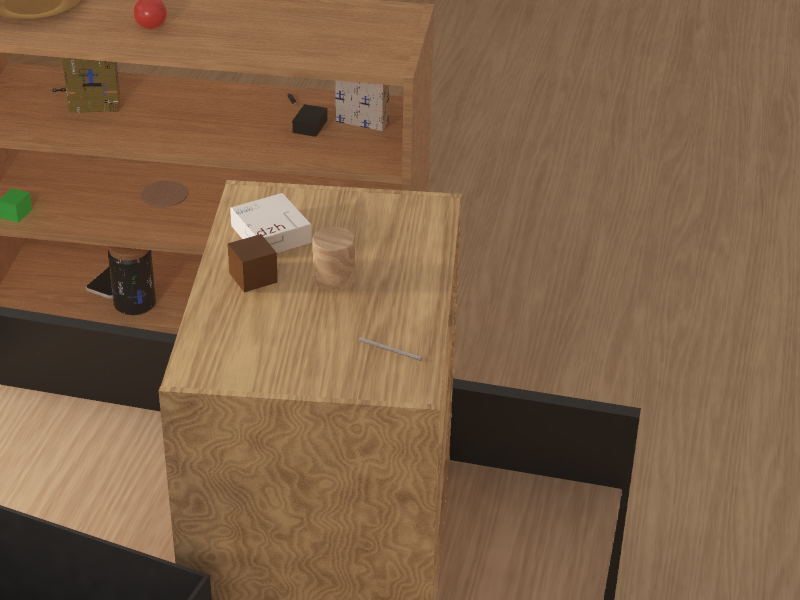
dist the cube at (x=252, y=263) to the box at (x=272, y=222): 10 cm
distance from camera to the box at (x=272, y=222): 186 cm
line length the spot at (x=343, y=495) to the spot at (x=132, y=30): 152 cm
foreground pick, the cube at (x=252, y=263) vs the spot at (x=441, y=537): The cube at (x=252, y=263)
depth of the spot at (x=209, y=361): 170 cm
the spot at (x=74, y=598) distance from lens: 188 cm
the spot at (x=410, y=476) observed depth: 170 cm
